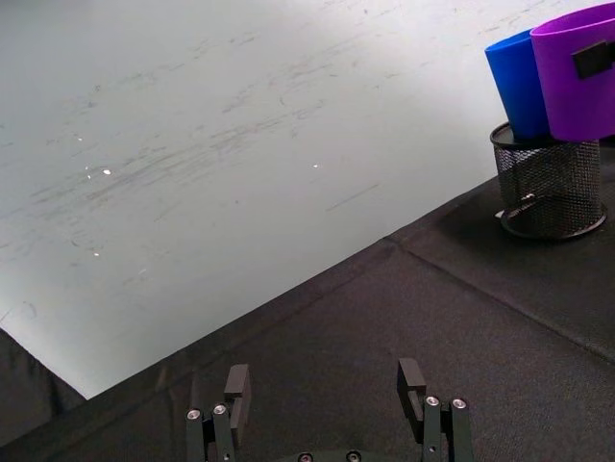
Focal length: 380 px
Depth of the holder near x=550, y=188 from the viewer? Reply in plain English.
The camera is separated from the holder near x=550, y=188 by 33.1 centimetres.

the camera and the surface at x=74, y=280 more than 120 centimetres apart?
no

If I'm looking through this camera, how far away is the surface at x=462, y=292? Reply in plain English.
Seen from the camera, the surface at x=462, y=292 lies at a depth of 33.6 centimetres.

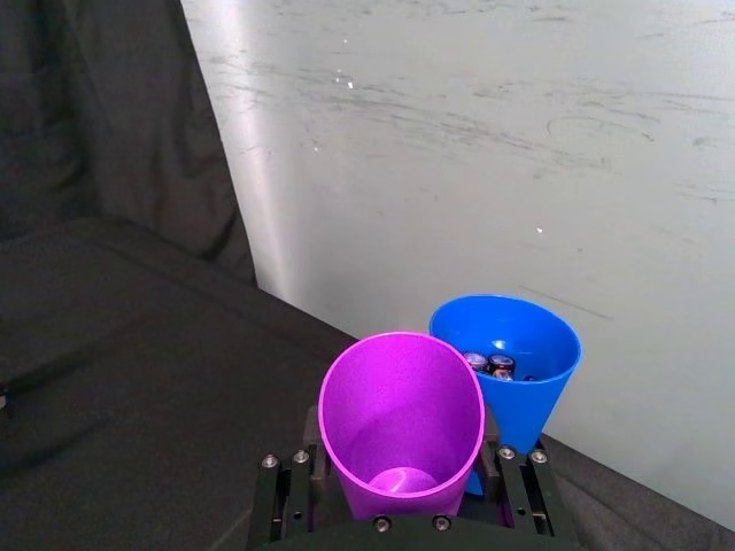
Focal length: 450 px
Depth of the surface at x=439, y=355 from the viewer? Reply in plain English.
The camera is separated from the surface at x=439, y=355 by 15.9 centimetres.

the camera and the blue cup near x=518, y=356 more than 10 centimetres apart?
yes

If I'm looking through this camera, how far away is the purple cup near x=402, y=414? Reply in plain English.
Seen from the camera, the purple cup near x=402, y=414 lies at a depth of 17.6 centimetres.

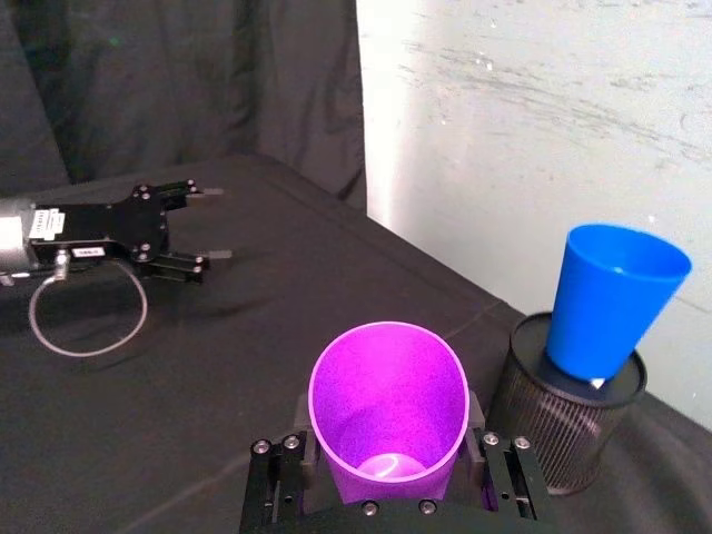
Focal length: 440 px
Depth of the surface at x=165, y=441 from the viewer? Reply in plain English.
The camera is separated from the surface at x=165, y=441 by 33.0 centimetres.

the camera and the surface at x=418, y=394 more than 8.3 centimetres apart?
yes

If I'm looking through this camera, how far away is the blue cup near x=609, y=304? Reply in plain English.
Seen from the camera, the blue cup near x=609, y=304 lies at a depth of 23.3 centimetres.

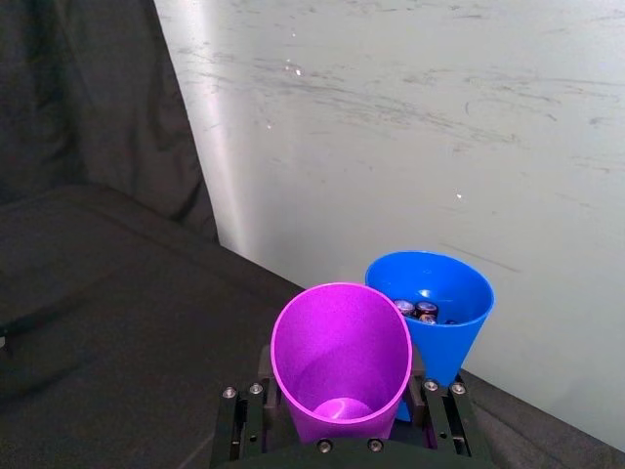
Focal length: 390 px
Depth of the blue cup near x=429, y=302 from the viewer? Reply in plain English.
The camera is separated from the blue cup near x=429, y=302 by 23.5 centimetres.

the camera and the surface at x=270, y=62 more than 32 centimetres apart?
yes

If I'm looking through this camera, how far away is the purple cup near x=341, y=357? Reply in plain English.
Seen from the camera, the purple cup near x=341, y=357 lies at a depth of 17.7 centimetres.

